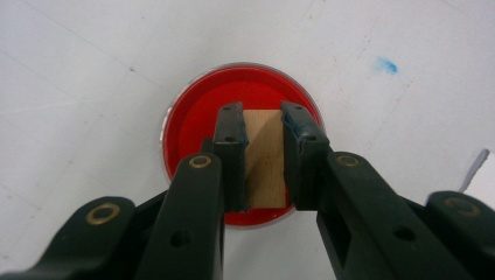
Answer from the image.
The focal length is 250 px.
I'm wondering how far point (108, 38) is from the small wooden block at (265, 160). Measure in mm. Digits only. 115
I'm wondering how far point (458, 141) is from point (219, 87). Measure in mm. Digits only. 127
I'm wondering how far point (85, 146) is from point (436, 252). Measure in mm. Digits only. 153
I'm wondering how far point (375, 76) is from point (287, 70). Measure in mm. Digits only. 47
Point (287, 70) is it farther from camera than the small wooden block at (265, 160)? Yes.
